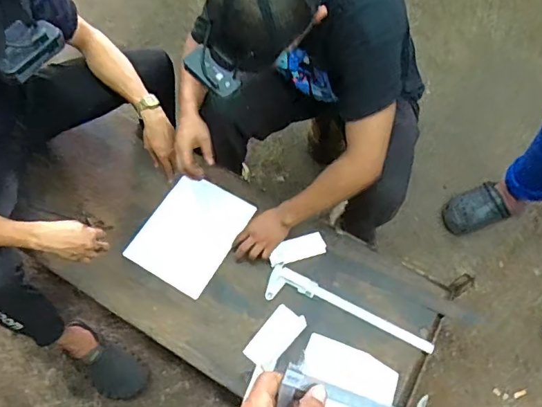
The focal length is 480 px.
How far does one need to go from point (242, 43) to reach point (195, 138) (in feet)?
1.008

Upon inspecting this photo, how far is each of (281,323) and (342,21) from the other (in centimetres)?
65.1

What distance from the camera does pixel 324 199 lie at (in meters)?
1.054

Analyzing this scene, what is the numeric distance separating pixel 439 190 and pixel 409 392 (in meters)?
0.769

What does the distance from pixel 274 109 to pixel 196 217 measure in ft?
1.124

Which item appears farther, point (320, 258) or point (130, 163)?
point (130, 163)

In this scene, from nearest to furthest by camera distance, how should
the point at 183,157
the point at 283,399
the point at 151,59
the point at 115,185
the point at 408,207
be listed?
the point at 283,399 → the point at 183,157 → the point at 151,59 → the point at 115,185 → the point at 408,207

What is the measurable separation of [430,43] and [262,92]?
3.501 feet

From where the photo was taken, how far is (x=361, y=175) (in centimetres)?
100.5

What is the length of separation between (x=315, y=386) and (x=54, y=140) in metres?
1.076

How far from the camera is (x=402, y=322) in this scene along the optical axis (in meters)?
1.126

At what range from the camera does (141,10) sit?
6.454ft

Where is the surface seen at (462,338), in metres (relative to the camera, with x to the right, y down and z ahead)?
(0.559, 0.392, 1.422)

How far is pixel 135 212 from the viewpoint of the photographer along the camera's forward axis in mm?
1262

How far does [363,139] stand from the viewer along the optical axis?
97.9 cm

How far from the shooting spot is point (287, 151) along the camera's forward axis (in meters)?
1.694

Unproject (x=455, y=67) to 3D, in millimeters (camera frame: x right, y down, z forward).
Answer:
(715, -528, 1893)

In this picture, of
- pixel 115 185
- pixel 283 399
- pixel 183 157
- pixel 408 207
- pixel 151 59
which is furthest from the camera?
pixel 408 207

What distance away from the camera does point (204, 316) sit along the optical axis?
3.688 ft

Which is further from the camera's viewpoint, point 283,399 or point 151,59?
point 151,59

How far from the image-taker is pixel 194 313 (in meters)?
1.125

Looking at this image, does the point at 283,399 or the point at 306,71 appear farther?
the point at 306,71

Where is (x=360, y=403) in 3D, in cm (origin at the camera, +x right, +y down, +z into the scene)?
(8.4, 18.9, 45.9)
